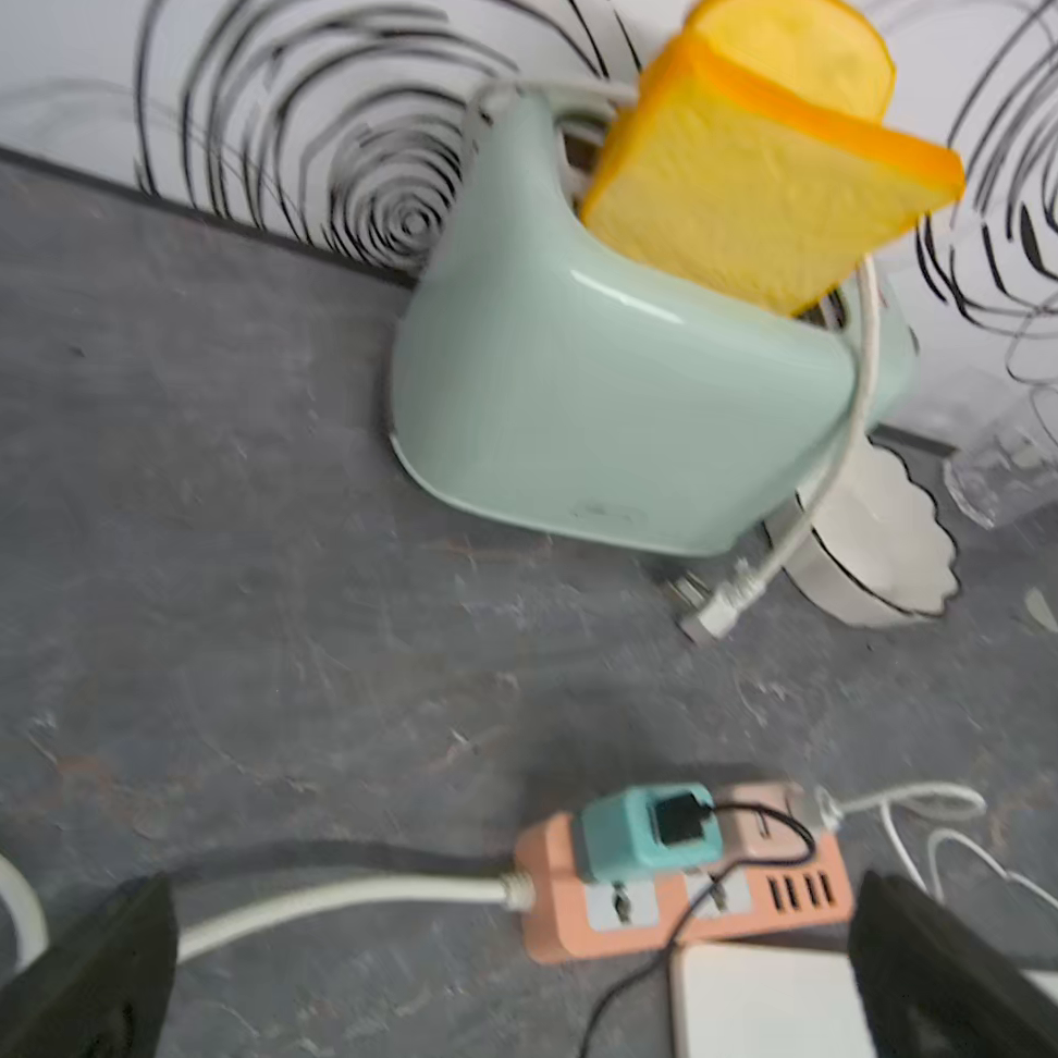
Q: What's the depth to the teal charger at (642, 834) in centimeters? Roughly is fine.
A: 26 centimeters
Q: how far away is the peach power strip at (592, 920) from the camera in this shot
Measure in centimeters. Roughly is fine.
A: 29 centimeters
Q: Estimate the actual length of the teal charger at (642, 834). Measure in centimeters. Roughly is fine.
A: 5 centimeters
